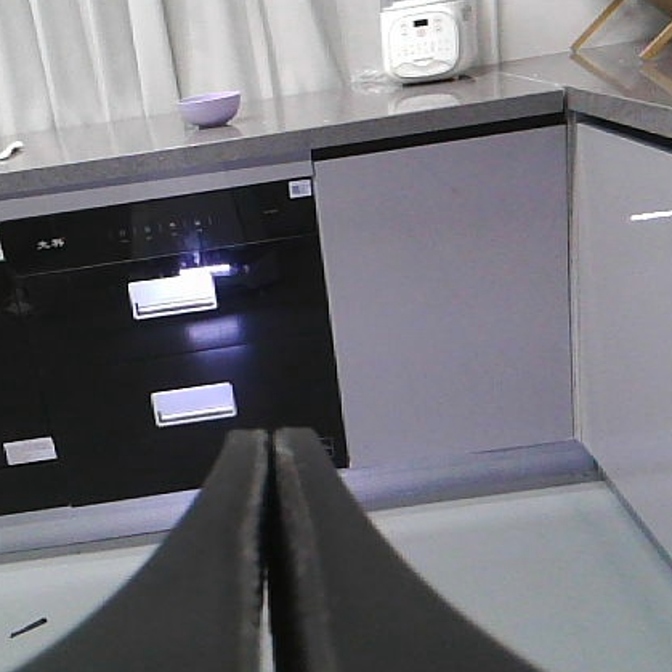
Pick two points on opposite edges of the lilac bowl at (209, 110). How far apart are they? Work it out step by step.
Physical span ≈ 11.9 cm
Edges: (181, 115), (240, 105)
Span in pixels = √((240 − 181)² + (115 − 105)²) = 60 px
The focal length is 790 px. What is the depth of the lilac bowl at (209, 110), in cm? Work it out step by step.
Depth = focal length × physical span / span in pixels = 790 × 11.9 / 60 = 156.7 cm
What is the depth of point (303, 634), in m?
0.073
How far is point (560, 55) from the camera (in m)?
1.900
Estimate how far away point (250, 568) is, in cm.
8.0
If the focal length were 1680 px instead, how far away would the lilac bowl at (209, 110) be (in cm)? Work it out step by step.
Depth = focal length × physical span / span in pixels = 1680 × 11.9 / 60 = 333.2 cm
